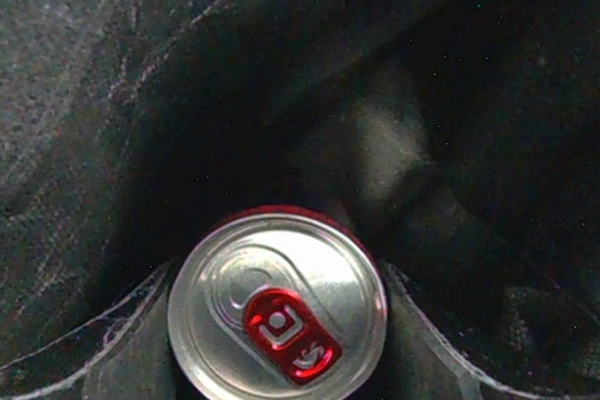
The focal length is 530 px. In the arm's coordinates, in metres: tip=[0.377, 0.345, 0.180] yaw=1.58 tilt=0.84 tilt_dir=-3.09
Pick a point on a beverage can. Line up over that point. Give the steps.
Beverage can: pixel (279, 331)
Spot straight below the gripper: (281, 277)
Offset right in the picture ≈ 0.001 m
Offset up in the picture ≈ -0.007 m
Picture right, in the arm's axes = (cos(yaw), sin(yaw)) = (cos(1.58), sin(1.58)) = (-0.009, 1.000)
Picture up, in the arm's axes = (-sin(yaw), cos(yaw)) = (-1.000, -0.009)
Move = offset right × picture right + offset up × picture up = 0.001 × (-0.009, 1.000) + (-0.007) × (-1.000, -0.009) = (0.007, 0.001) m
Target = tip + move = (0.377, 0.345) + (0.007, 0.001) = (0.384, 0.346) m
Length of the move = √(0.007² + 0.001²) = 0.007 m
Lined up to begin with (within 0.02 m)? 0.007 < 0.02, so yes
